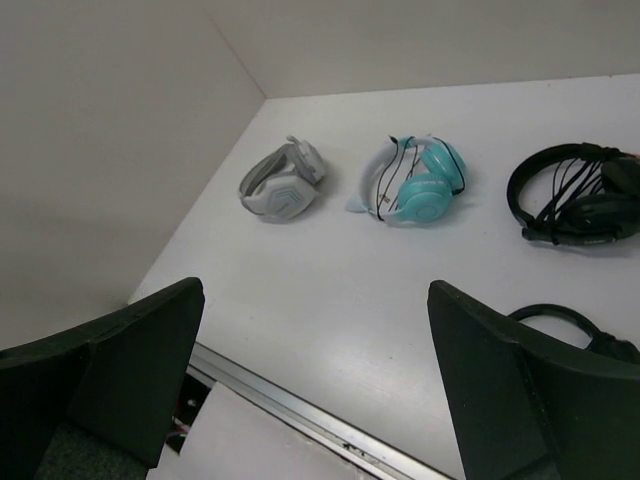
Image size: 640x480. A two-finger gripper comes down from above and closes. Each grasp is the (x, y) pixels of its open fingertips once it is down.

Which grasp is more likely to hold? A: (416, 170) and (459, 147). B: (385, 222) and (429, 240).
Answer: A

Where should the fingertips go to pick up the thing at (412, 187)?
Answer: [[417, 166], [469, 159]]

